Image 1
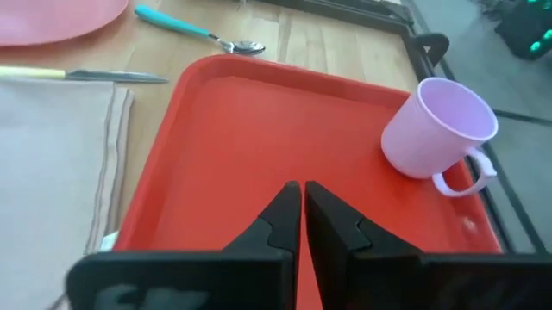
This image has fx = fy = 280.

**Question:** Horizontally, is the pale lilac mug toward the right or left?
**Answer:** right

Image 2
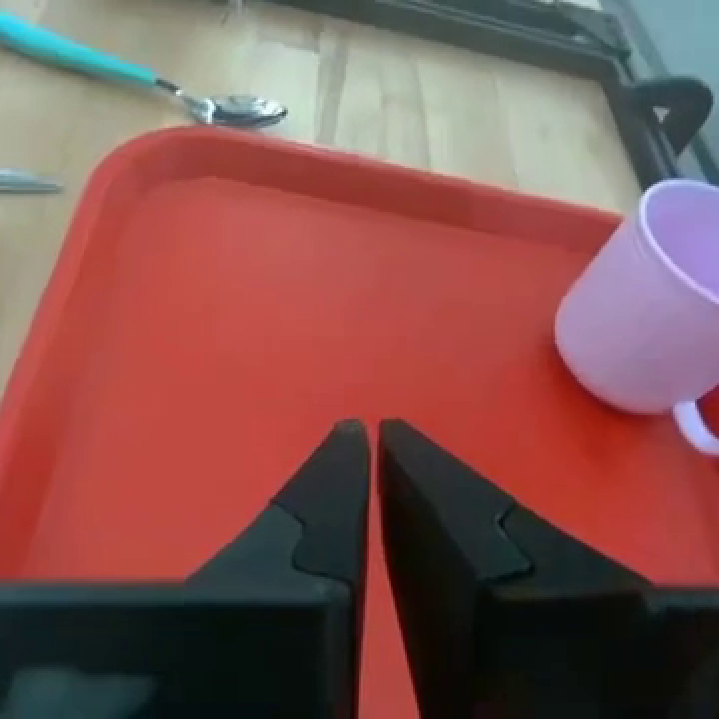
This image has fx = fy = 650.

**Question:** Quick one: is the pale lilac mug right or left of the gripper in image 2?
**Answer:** right

